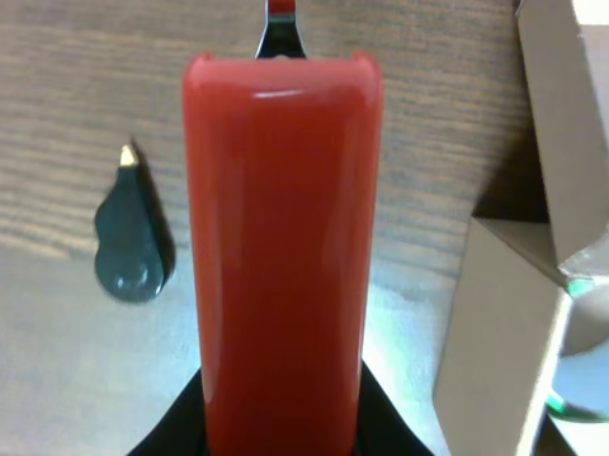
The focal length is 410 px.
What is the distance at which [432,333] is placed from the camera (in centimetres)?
27.1

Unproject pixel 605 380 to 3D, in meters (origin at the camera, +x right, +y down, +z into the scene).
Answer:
(0.167, 0.085, 0.240)

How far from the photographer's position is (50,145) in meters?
0.242

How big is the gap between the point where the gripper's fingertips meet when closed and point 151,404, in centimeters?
24.9

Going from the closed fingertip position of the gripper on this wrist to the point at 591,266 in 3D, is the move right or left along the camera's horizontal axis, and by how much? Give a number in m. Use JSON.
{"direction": "right", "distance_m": 0.108}

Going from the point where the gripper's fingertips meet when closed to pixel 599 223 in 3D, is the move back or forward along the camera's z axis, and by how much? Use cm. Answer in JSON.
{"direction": "forward", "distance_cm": 5.6}

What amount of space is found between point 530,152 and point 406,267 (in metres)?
0.093

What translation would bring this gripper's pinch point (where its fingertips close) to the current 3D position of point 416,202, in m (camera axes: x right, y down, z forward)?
(0.073, -0.049, 0.151)

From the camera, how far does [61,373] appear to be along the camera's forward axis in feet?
0.960

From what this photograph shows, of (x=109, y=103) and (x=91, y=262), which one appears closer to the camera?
(x=109, y=103)

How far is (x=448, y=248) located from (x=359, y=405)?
20.1 cm

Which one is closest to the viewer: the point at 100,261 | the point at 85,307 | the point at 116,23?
the point at 116,23

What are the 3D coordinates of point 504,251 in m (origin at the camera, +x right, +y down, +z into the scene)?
(0.097, 0.011, 0.208)

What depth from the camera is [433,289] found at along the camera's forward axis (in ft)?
0.858

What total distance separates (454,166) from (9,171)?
27.3 centimetres

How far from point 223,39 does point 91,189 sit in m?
0.123

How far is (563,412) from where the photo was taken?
224 millimetres

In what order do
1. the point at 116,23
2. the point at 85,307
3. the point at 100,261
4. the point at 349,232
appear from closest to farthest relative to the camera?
1. the point at 349,232
2. the point at 116,23
3. the point at 100,261
4. the point at 85,307

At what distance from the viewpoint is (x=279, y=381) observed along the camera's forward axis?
6.0cm

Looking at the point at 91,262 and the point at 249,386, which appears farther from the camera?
the point at 91,262

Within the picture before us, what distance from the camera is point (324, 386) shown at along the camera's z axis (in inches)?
2.42

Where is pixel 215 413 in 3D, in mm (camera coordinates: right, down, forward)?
(-14, 29, 63)

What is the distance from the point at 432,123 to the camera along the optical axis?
0.232 m

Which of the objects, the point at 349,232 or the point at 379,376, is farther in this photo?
the point at 379,376

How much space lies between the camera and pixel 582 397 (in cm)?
23.2

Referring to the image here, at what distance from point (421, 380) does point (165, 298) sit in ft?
0.592

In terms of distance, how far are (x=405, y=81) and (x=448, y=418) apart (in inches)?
8.01
